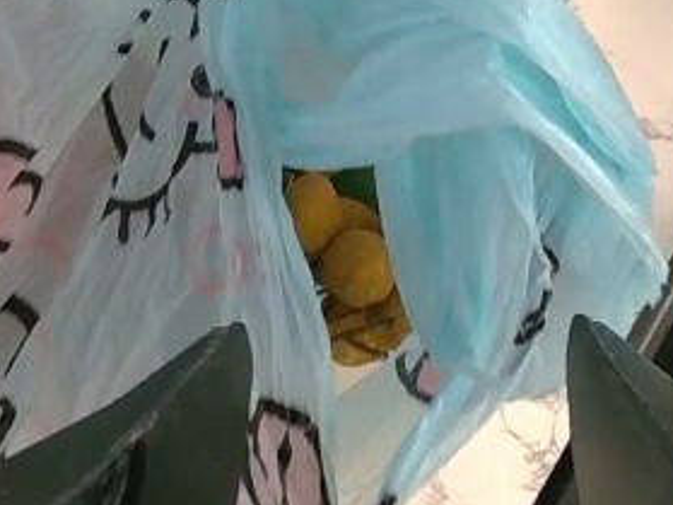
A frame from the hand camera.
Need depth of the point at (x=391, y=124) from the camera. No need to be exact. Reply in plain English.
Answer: Estimated at 162 mm.
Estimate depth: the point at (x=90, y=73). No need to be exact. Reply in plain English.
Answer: I'd estimate 187 mm.
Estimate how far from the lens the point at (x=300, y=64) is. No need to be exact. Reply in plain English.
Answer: About 183 mm.
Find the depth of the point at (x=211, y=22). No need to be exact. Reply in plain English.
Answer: Estimated at 187 mm.
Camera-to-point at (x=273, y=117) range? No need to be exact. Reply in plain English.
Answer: About 184 mm.
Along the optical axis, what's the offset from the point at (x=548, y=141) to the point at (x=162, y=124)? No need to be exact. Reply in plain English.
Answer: Depth difference is 48 mm.
